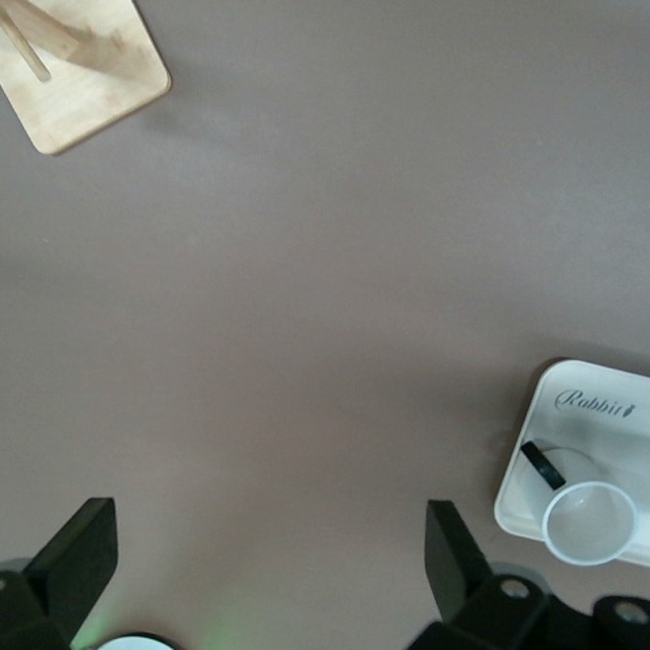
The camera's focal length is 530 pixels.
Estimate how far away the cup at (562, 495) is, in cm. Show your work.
Actual span: about 12.7 cm
Edge pixels: (531, 462), (619, 554)
Span in pixels = sqrt((619 - 531)^2 + (554 - 462)^2) = 127 px
Depth = focal length * actual span / span in pixels = 530 * 12.7 / 127 = 53.0 cm
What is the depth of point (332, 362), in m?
0.591
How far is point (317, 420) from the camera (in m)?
0.608
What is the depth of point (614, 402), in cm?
58.1
